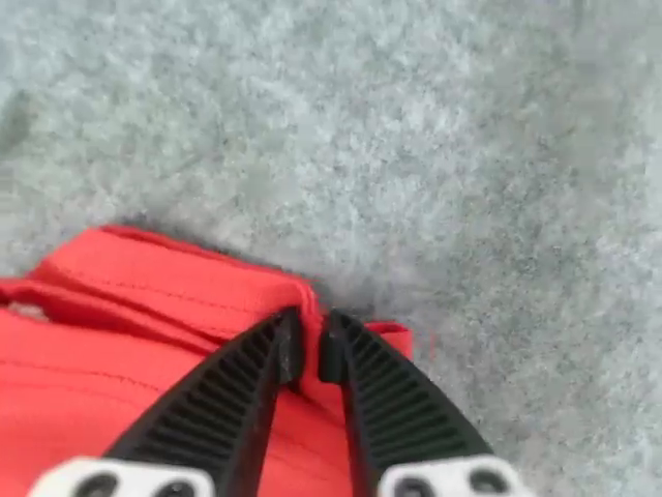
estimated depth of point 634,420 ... 16.7 centimetres
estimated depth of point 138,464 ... 7.8 centimetres
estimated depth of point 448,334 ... 15.5 centimetres
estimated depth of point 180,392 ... 9.4 centimetres
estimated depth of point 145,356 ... 13.7 centimetres
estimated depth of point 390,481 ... 7.6 centimetres
